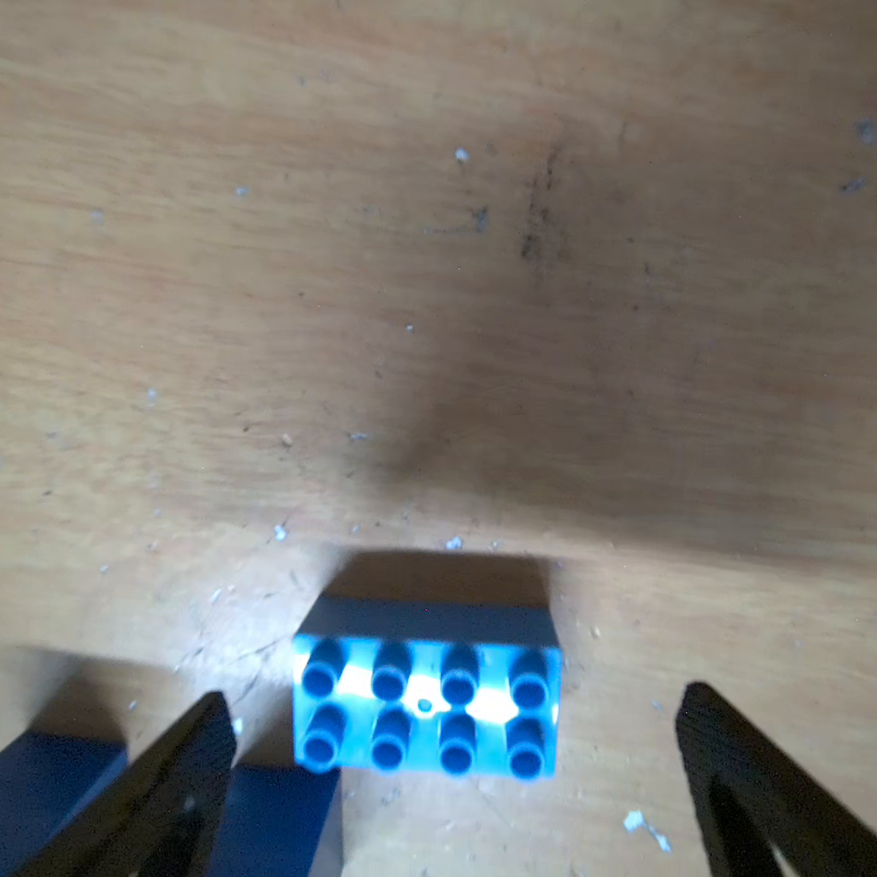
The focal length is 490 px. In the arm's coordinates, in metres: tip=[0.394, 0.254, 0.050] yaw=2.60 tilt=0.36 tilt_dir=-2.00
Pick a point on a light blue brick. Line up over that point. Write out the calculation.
Light blue brick: pixel (422, 709)
Going straight down, the gripper lands at: (450, 662)
Offset right in the image ≈ -0.006 m
Offset up in the image ≈ -0.012 m
Image right, in the arm's axes = (cos(yaw), sin(yaw)) = (cos(2.60), sin(2.60)) = (-0.857, 0.516)
Image up, in the arm's axes = (-sin(yaw), cos(yaw)) = (-0.516, -0.857)
Move = offset right * image right + offset up * image up = -0.006 * (-0.857, 0.516) + (-0.012) * (-0.516, -0.857) = (0.011, 0.007) m
Goal = tip + move = (0.394, 0.254) + (0.011, 0.007) = (0.405, 0.261) m
Distance to move = sqrt(0.011^2 + 0.007^2) = 0.013 m
Lined up already (within 0.02 m)? 0.013 < 0.02, so yes
